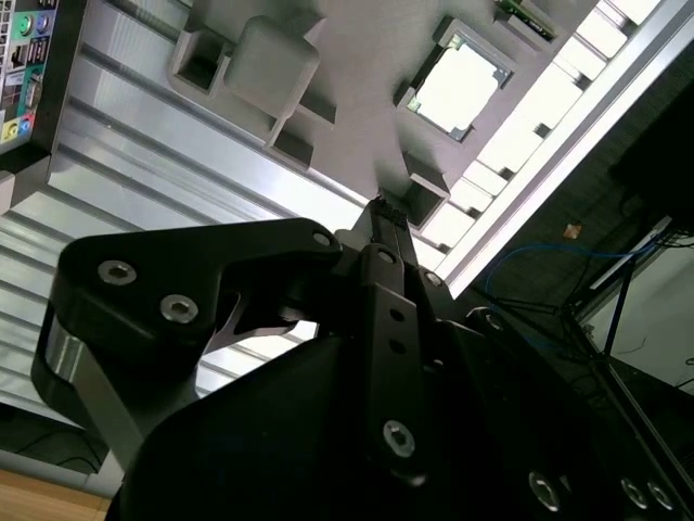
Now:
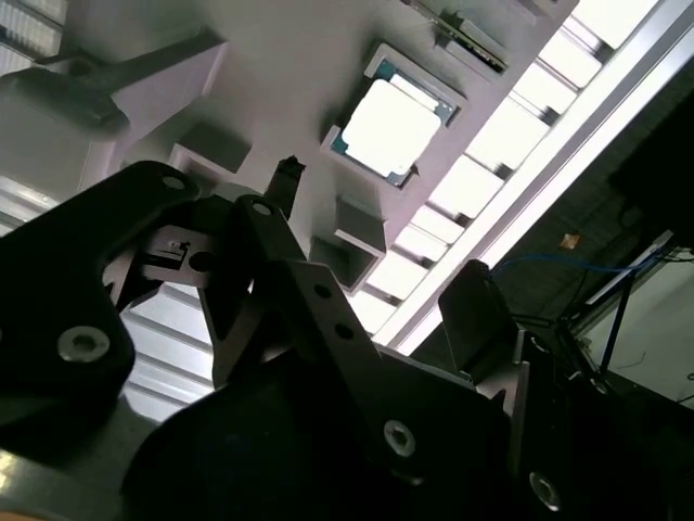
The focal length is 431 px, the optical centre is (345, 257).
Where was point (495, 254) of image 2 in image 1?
[533, 204]
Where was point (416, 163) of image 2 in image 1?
[475, 121]
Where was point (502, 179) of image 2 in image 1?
[541, 137]
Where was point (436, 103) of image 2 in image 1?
[495, 68]
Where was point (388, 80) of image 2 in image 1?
[457, 49]
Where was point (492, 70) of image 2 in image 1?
[544, 38]
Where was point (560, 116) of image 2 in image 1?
[591, 82]
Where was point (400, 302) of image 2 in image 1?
[449, 249]
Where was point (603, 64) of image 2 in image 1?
[628, 37]
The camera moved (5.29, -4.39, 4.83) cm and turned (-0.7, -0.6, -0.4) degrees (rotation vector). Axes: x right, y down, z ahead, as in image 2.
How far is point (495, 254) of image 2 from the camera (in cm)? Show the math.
Match in image 1: (533, 204)
Lens distortion: small
Without the rotation = (533, 204) rotated by (0.7, 0.6, 0.4) degrees = (539, 200)
Disparity in y = 200 − 254 = -54 px
Pixels from centre = 200 − 257 = -57 px
Depth = (focal length × move down − pixels from centre × move ahead) ÷ disparity = (431 × (-4.39) − (-57) × 4.83) ÷ (-54) = (-1892.09 − (-275.31)) ÷ (-54) = -1616.78 ÷ (-54) = 29.9 cm
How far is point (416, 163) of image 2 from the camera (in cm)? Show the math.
Match in image 1: (475, 121)
Lens distortion: small
Without the rotation = (475, 121) rotated by (0.7, 0.6, 0.4) degrees = (481, 116)
Disparity in x = 481 − 416 = 65 px
Pixels from centre = 481 − 345 = 136 px
Depth = (focal length × move right − pixels from centre × move ahead) ÷ disparity = (431 × 5.29 − 136 × 4.83) ÷ 65 = (2279.99 − 656.88) ÷ 65 = 1623.11 ÷ 65 = 25.0 cm
